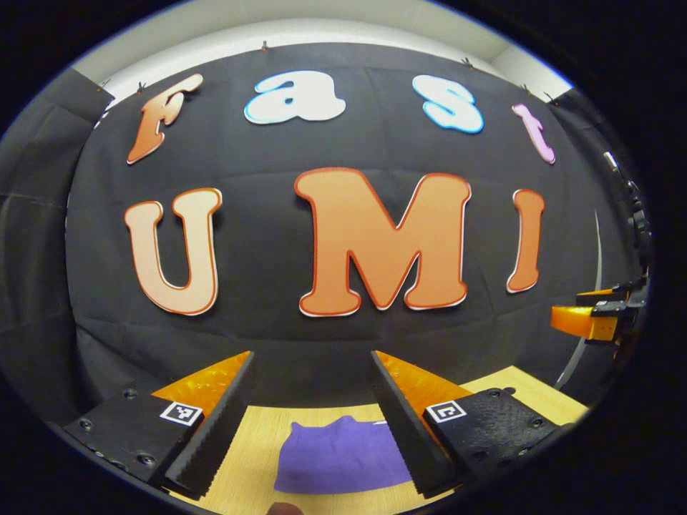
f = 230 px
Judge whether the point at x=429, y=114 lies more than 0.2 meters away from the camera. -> Yep.
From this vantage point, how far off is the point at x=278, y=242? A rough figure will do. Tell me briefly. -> Estimated at 0.43 meters.
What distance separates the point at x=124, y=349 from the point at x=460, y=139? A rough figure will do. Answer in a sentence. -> I'd say 1.17 meters.
